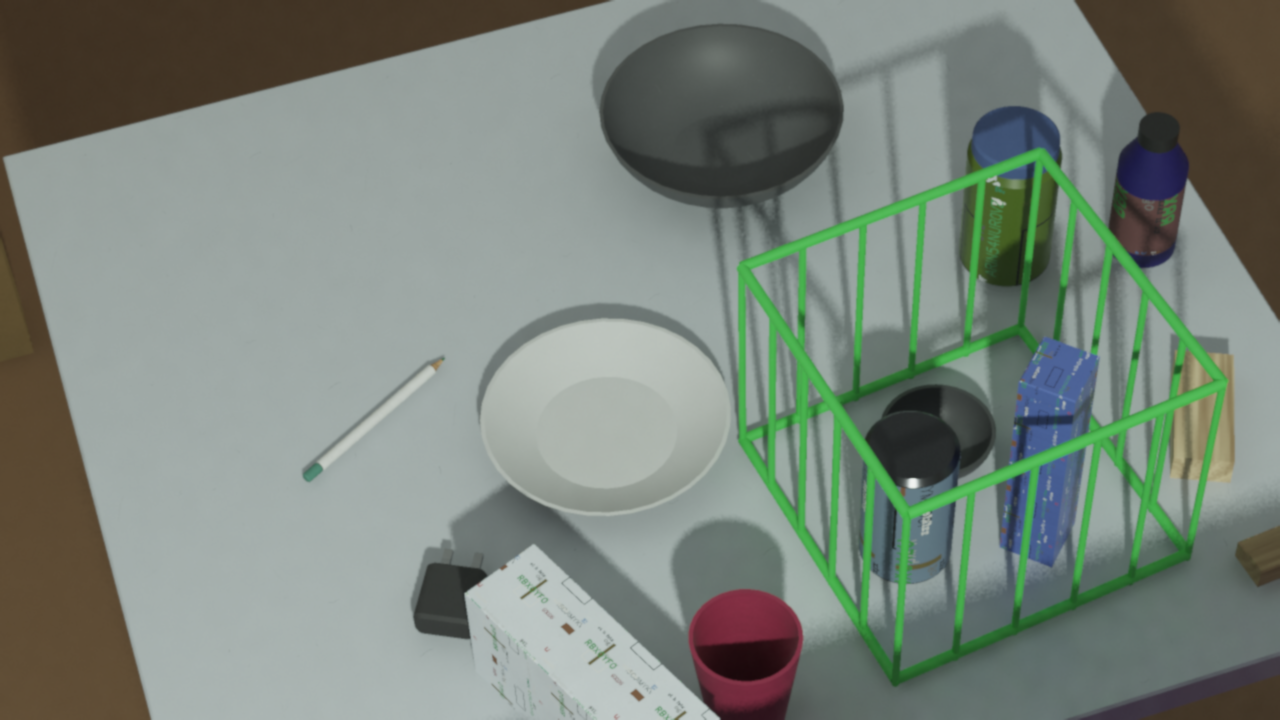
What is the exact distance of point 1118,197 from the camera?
2.109 meters

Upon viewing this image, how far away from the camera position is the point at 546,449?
2.048 meters

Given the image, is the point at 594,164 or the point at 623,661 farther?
the point at 594,164

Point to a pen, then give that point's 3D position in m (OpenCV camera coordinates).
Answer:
(371, 421), at (-0.199, 0.046, 2.066)

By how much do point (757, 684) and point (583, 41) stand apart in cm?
71.5

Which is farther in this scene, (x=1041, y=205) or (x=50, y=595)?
(x=50, y=595)

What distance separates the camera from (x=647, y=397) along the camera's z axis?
6.812 ft

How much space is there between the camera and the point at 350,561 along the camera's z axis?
1.995 m

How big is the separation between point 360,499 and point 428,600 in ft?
0.405

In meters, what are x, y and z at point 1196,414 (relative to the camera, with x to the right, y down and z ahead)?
(0.404, 0.040, 2.023)

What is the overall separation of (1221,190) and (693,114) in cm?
124.9

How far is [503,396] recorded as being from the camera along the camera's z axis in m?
2.063

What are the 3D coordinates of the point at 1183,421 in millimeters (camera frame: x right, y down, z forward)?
(394, 45, 2019)

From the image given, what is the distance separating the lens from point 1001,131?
205.6 centimetres

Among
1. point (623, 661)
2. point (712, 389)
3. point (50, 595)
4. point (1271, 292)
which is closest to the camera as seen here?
point (623, 661)

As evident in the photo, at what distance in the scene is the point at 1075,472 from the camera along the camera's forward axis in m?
1.921

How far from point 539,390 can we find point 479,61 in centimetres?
36.3

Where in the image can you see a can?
(919, 477)

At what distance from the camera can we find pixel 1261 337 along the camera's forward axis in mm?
2099
